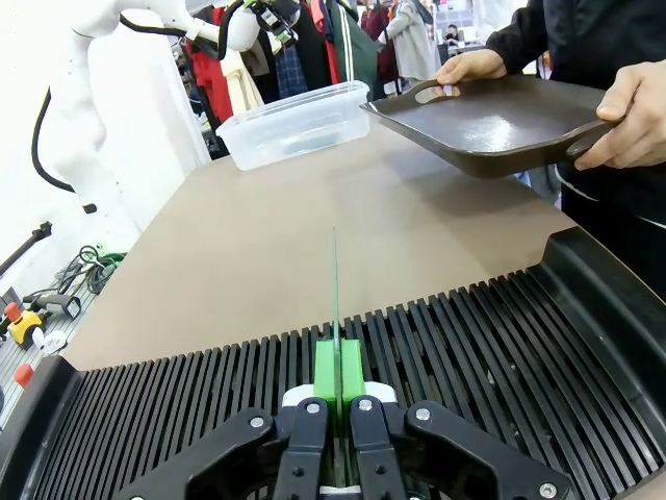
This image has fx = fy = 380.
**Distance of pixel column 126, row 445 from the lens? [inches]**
8.0 in

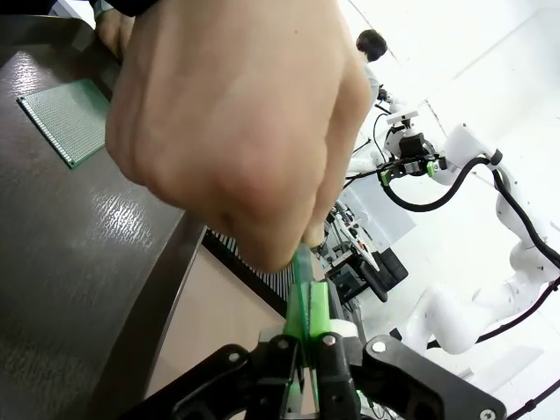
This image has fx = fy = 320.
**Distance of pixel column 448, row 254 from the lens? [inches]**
133.7 in

